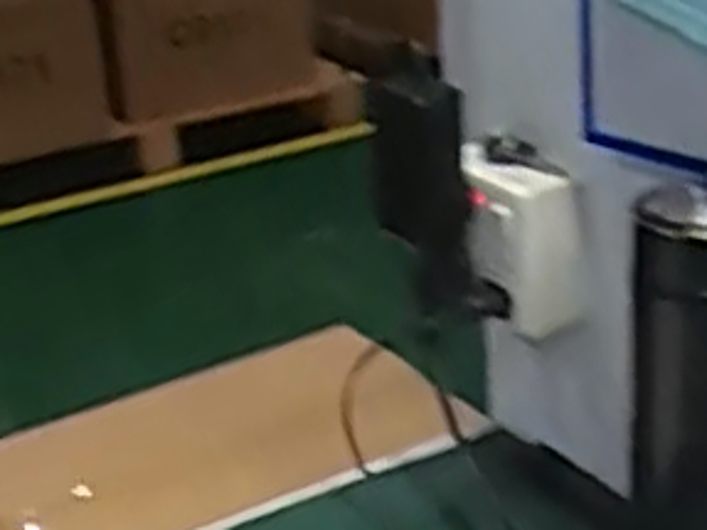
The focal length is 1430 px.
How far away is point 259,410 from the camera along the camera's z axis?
46.12 inches

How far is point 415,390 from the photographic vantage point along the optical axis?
3.894ft

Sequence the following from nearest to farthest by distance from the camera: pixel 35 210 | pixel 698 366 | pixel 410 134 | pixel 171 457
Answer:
pixel 698 366, pixel 410 134, pixel 171 457, pixel 35 210

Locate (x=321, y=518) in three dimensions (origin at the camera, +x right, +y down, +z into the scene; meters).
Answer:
(-0.019, 0.148, 0.837)

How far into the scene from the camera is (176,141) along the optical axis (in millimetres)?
2950

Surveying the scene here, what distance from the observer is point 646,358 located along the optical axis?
0.682 m

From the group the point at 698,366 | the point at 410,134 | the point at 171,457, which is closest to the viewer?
the point at 698,366

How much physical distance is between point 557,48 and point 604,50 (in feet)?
0.113

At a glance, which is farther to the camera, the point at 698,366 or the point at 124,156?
the point at 124,156

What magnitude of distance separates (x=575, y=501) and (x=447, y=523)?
74mm

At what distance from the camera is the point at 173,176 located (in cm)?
295.1

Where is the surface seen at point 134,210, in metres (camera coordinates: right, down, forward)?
(-0.450, -0.111, 2.926)

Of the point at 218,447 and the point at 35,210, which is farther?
the point at 35,210

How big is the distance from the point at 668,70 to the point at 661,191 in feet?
0.304

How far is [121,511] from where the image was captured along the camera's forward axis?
1.128 metres

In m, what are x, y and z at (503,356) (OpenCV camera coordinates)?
(0.107, 0.065, 1.021)

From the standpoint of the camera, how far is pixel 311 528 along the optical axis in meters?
0.831

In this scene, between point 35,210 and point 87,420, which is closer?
point 87,420

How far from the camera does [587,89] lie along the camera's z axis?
0.733 metres

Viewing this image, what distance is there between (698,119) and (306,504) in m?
0.325

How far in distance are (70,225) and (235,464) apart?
1732mm

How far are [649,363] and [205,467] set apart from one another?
0.551 m

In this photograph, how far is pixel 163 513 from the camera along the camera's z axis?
1136 mm
